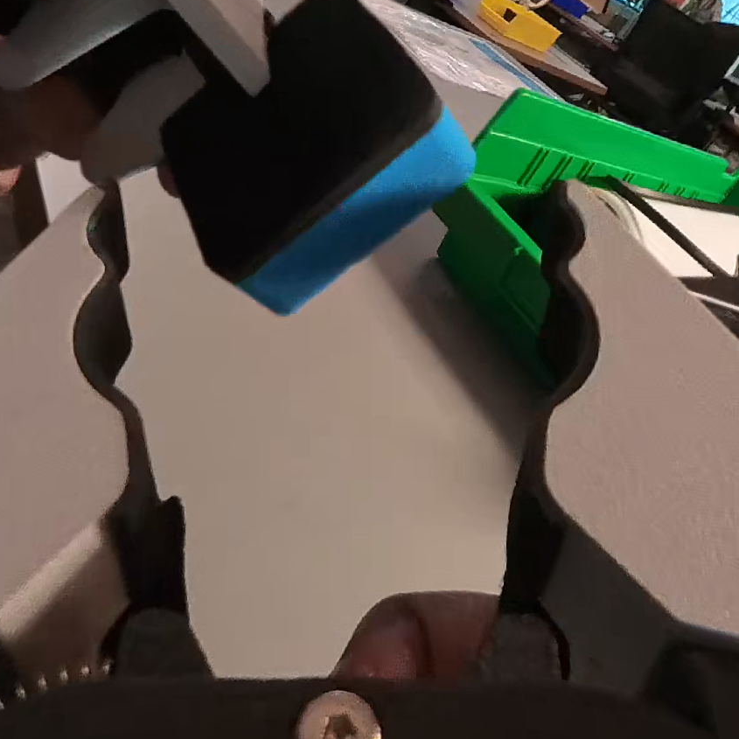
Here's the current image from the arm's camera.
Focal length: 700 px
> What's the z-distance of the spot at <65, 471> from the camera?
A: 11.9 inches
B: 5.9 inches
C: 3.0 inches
C
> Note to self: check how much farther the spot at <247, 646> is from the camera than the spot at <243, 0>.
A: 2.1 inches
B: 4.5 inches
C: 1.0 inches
A
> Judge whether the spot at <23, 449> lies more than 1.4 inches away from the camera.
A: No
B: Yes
B
